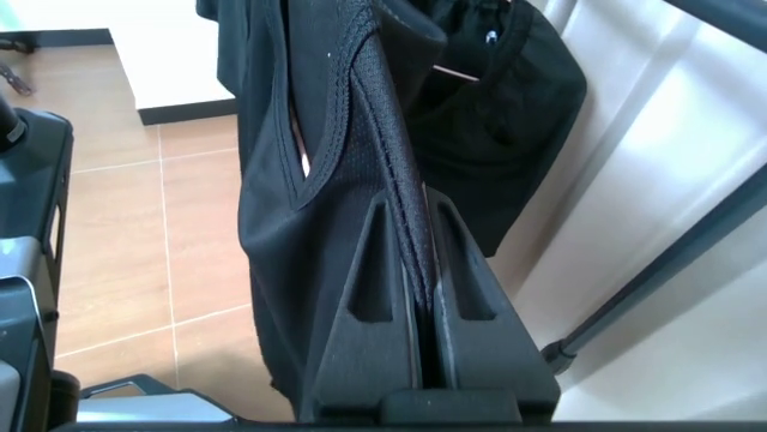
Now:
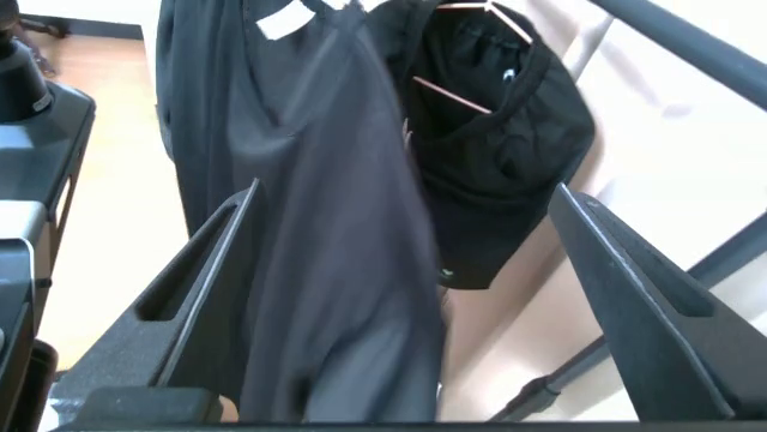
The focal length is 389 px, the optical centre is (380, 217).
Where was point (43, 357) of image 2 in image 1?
[63, 385]
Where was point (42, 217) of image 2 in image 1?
[37, 252]
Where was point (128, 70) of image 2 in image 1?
[104, 77]
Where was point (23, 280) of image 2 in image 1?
[28, 317]
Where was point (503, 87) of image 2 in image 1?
[487, 51]
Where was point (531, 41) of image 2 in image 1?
[510, 0]
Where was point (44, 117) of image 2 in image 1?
[21, 147]
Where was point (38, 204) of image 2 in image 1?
[30, 239]
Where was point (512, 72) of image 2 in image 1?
[494, 34]
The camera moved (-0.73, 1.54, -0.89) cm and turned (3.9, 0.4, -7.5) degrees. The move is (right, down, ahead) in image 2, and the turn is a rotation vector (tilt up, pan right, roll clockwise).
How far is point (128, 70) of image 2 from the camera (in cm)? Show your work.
Match in image 1: (104, 77)
Lens distortion: small
Corrected for the turn = (104, 77) rotated by (-3.9, -0.4, 7.5) degrees = (125, 72)
Disparity in x = 125 − 128 = -3 px, too small to triangulate
Estimated depth ≈ 203.7 cm
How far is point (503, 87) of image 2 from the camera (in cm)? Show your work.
Match in image 1: (487, 51)
Lens distortion: small
Corrected for the turn = (487, 51) rotated by (-3.9, -0.4, 7.5) degrees = (500, 96)
Disparity in y = 96 − 87 = 9 px, too small to triangulate
Estimated depth ≈ 57.7 cm
